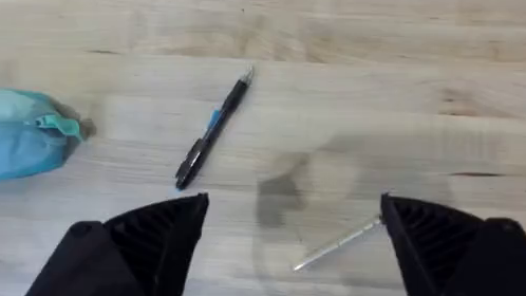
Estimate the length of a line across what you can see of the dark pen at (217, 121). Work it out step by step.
Actual span: about 14.5 cm
Edges: (177, 187), (251, 67)
Span in the image = sqrt((251 - 177)^2 + (187 - 67)^2) = 141 px
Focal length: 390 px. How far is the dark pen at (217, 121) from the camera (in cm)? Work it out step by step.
Distance = focal length * actual span / span in the image = 390 * 14.5 / 141 = 40.1 cm
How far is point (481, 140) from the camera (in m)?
0.39
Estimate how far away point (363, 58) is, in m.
0.39
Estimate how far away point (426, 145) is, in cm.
39.1
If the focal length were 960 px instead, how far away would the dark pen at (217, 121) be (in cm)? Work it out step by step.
Distance = focal length * actual span / span in the image = 960 * 14.5 / 141 = 98.7 cm
